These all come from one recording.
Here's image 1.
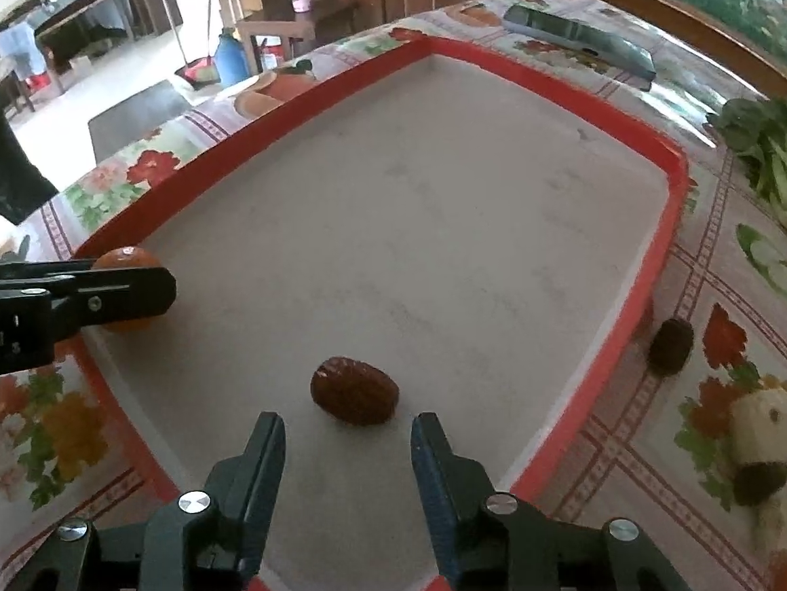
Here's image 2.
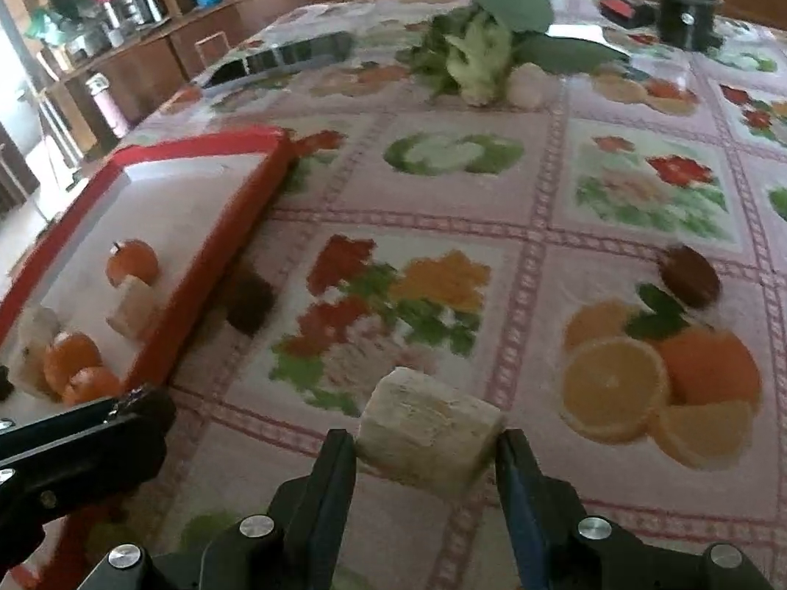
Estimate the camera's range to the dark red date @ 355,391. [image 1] It's 134 mm away.
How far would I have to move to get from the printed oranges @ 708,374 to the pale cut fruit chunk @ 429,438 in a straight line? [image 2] I'd say 123 mm.
